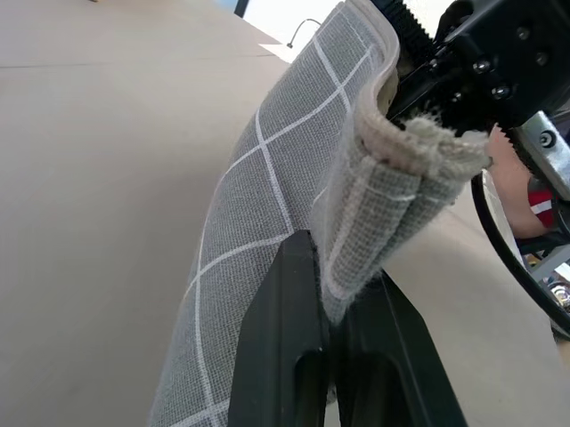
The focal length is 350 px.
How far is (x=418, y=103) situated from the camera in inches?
5.08

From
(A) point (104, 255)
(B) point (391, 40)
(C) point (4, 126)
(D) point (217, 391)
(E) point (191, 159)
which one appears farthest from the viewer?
(E) point (191, 159)

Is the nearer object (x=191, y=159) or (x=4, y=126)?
(x=4, y=126)

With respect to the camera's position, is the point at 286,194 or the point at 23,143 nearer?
the point at 286,194

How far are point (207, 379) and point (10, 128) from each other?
170 millimetres

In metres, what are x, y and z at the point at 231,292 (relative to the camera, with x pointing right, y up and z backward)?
(-0.015, -0.020, -0.095)

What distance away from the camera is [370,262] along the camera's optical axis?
61mm

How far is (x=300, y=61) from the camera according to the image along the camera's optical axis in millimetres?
131

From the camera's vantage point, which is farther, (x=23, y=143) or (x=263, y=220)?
(x=23, y=143)

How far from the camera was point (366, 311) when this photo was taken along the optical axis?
0.061 m

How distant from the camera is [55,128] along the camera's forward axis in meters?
0.188

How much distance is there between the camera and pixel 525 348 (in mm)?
222

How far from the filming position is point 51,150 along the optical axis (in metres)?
0.173

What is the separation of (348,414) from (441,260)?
222 mm

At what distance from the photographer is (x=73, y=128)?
0.194 metres

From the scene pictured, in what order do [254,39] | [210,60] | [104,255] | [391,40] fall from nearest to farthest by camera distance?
[391,40] < [104,255] < [210,60] < [254,39]

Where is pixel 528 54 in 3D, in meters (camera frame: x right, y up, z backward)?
(0.079, 0.053, -0.112)

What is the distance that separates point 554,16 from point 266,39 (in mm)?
566

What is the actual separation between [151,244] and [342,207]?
4.58 inches

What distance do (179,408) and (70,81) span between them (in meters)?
0.231

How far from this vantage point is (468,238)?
314mm

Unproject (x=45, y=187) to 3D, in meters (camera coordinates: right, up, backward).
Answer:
(-0.107, 0.013, -0.155)

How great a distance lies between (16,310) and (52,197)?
0.059 m
